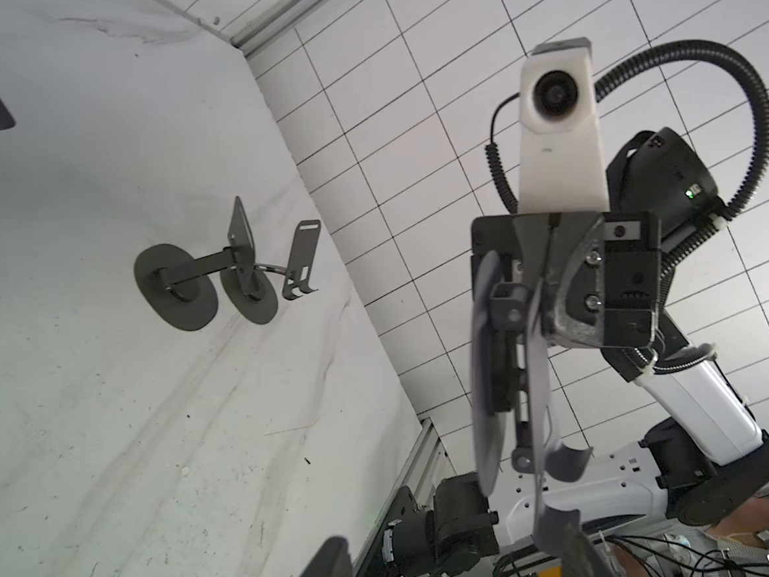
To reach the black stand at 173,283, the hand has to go left.
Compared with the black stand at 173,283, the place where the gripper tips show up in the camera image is lower.
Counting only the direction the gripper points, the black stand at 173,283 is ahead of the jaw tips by 30.9 cm.
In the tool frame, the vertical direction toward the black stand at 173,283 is down.
